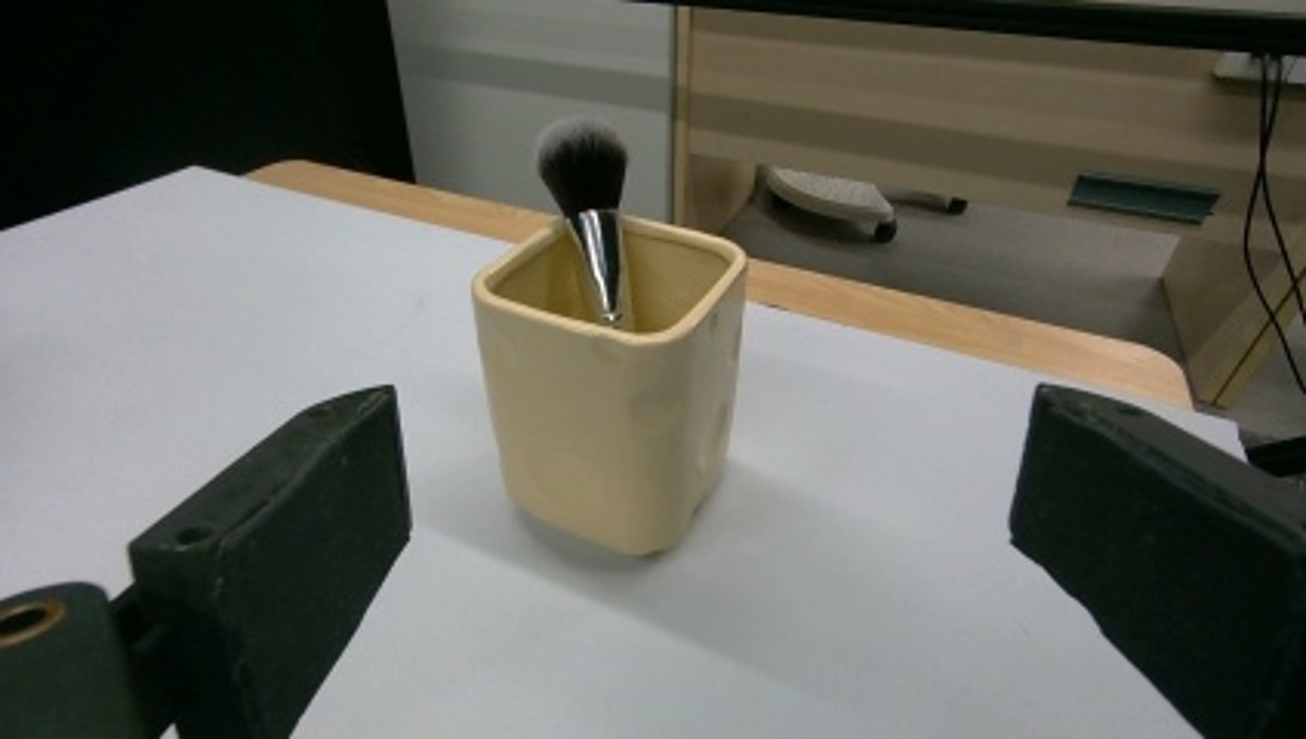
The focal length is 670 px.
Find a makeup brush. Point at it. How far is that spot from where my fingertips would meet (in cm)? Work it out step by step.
Where the fingertips would meet: pixel (704, 408), depth ≈ 11.2 cm
Makeup brush: pixel (577, 146), depth ≈ 24.4 cm
Forward = object depth - fingertip depth = 24.4 - 11.2 = 13.2 cm
Right of the fingertips ≈ -3.6 cm
Down from the fingertips ≈ -8.8 cm
Straight-line distance = √(forward² + right² + down²) = √(13.2² + (-3.6)² + (-8.8)²) = 16.3 cm
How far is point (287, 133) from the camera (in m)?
1.446
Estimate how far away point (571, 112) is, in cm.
159.6
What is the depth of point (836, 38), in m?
1.264
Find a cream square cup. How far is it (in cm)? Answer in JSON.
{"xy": [611, 398], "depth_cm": 21.2}
